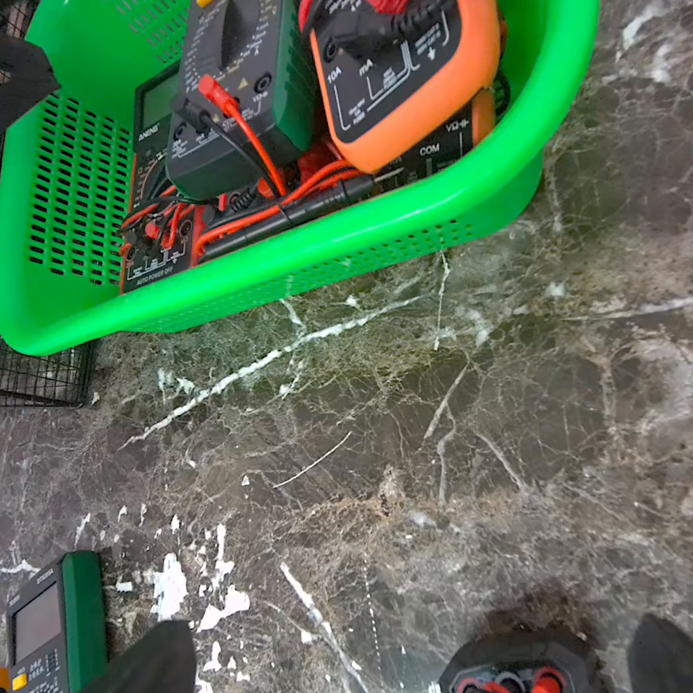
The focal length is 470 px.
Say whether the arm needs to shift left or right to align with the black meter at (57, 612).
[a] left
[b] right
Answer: a
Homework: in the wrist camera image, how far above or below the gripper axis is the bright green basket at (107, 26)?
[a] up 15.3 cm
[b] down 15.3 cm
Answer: a
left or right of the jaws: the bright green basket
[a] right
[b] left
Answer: b
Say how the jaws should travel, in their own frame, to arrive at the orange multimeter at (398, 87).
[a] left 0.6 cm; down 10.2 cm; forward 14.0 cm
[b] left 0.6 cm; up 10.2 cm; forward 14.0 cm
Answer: b
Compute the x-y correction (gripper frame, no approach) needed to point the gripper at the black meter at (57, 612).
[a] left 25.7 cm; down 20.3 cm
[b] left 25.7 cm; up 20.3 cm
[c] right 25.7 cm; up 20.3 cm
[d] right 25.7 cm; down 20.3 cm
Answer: a
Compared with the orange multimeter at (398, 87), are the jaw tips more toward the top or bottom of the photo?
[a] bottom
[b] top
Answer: a
